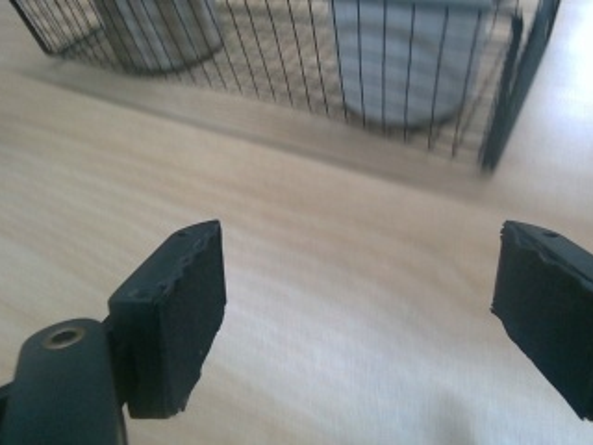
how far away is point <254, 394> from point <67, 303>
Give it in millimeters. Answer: Roughly 101 millimeters in a straight line.
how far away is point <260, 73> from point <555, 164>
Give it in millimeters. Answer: Roughly 204 millimeters in a straight line.
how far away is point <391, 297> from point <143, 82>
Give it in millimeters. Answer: Roughly 259 millimeters in a straight line.
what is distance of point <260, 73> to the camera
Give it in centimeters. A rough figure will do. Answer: Estimated at 30 centimeters.
